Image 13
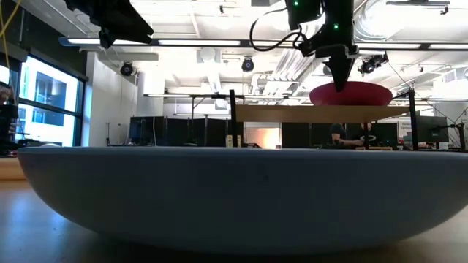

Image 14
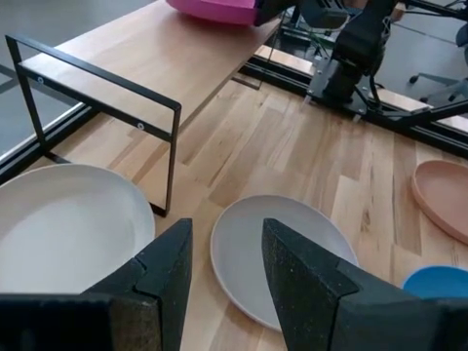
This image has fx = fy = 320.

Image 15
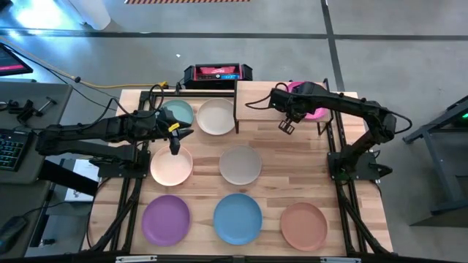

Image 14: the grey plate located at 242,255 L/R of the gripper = right
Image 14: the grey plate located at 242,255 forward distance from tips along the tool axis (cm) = 24.2
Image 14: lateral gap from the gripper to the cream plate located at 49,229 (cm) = left by 19.5
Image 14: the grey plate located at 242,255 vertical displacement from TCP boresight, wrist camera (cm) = down by 17.1
